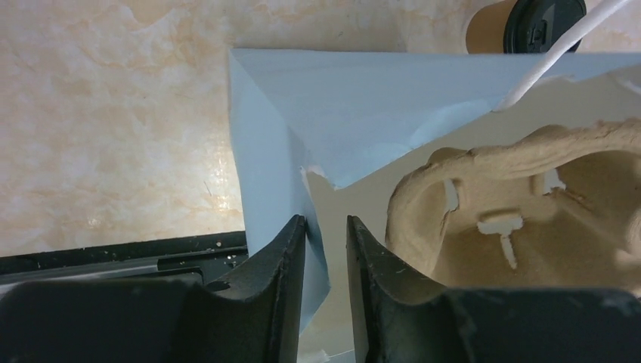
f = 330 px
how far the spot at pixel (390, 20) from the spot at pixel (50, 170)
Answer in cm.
~39.0 centimeters

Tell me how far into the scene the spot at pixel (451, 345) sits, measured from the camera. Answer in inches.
~1.4 inches

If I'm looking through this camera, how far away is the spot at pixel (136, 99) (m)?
~0.320 meters

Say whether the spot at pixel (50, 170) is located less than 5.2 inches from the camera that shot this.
no

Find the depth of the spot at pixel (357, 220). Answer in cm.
~13.5 centimeters

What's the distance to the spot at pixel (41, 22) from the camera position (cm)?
~27.8 centimeters

